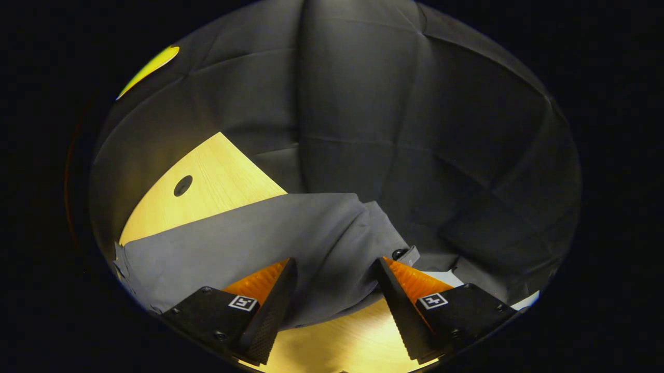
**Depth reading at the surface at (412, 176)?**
48.0 cm

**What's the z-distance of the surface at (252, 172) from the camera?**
25.6 cm

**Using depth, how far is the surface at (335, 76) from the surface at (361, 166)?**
30.0 cm

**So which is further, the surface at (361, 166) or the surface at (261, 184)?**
the surface at (361, 166)

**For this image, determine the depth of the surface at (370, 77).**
29.1 cm

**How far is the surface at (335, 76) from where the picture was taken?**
30.0 cm

